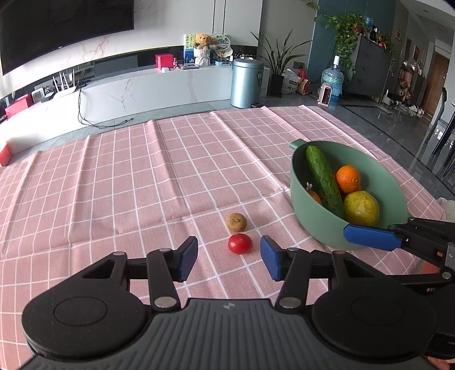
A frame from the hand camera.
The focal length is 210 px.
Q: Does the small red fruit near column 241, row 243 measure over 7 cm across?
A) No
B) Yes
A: A) No
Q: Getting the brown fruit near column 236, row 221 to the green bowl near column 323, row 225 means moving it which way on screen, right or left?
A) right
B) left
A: A) right
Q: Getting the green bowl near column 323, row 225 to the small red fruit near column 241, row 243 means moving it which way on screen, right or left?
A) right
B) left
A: B) left
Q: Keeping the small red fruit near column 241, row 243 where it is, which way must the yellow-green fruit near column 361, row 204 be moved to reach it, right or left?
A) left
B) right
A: A) left
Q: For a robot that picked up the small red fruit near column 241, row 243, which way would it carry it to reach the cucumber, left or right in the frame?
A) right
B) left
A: A) right
